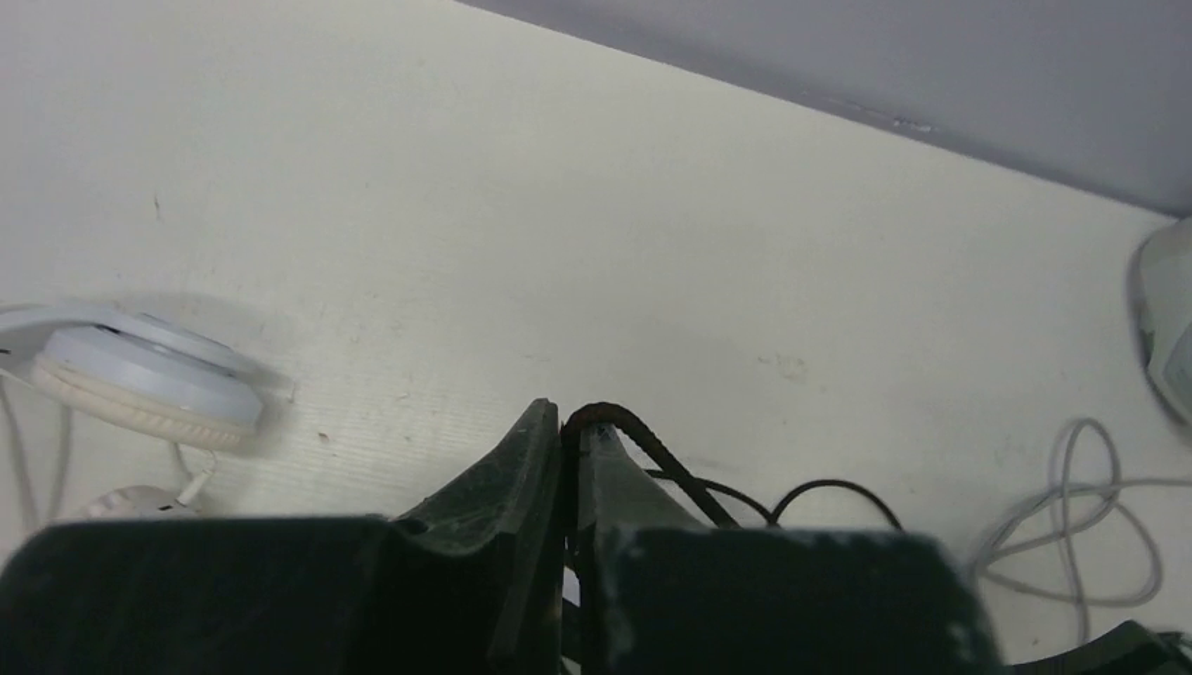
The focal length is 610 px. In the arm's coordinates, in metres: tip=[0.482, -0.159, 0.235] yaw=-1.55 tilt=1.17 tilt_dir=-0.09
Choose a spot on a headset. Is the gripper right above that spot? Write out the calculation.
Headset: pixel (134, 371)
Spot straight below the gripper: (491, 470)
Gap right in the picture ≈ -0.159 m
Gap up in the picture ≈ 0.031 m
Picture right, in the arm's axes = (cos(yaw), sin(yaw)) = (cos(-1.55), sin(-1.55)) = (0.021, -1.000)
Picture up, in the arm's axes = (-sin(yaw), cos(yaw)) = (1.000, 0.021)
Move = gap right × picture right + gap up × picture up = -0.159 × (0.021, -1.000) + 0.031 × (1.000, 0.021) = (0.028, 0.160) m
Goal = tip + move = (0.482, -0.159) + (0.028, 0.160) = (0.510, 0.001) m
Distance to move = √(0.028² + 0.160²) = 0.162 m
Lined up (within 0.02 m)? 0.162 ≥ 0.02, so no
